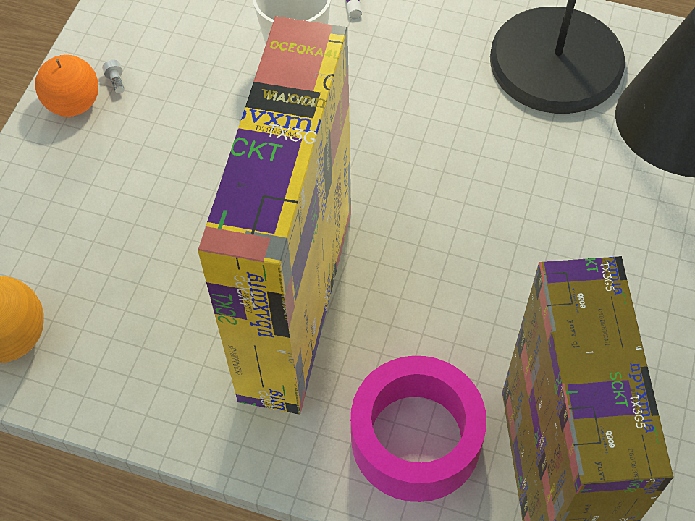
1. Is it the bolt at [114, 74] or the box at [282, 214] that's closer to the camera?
the box
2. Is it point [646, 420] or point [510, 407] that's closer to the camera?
point [646, 420]
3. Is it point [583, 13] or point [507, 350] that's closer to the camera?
point [507, 350]
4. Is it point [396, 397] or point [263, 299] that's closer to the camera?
point [263, 299]
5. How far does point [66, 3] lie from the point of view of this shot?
roughly 217.4 centimeters
